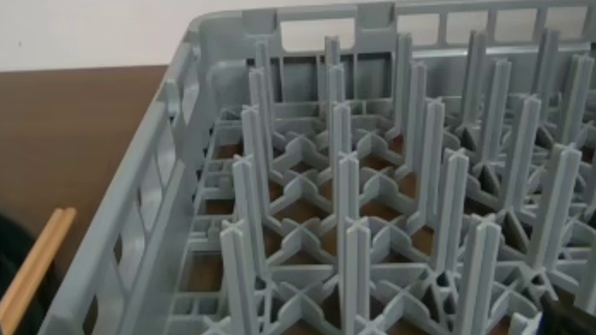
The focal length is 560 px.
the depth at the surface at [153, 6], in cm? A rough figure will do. Around 60 cm.
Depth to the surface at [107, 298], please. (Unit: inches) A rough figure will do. Approximately 9 in.
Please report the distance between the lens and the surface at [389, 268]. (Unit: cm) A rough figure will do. The camera is 32 cm from the surface at [389, 268].
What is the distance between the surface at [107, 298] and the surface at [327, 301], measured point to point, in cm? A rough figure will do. About 13 cm, straight-line.
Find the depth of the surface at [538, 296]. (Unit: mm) It's roughly 305 mm from the lens.
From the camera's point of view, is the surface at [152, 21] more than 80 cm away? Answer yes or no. No
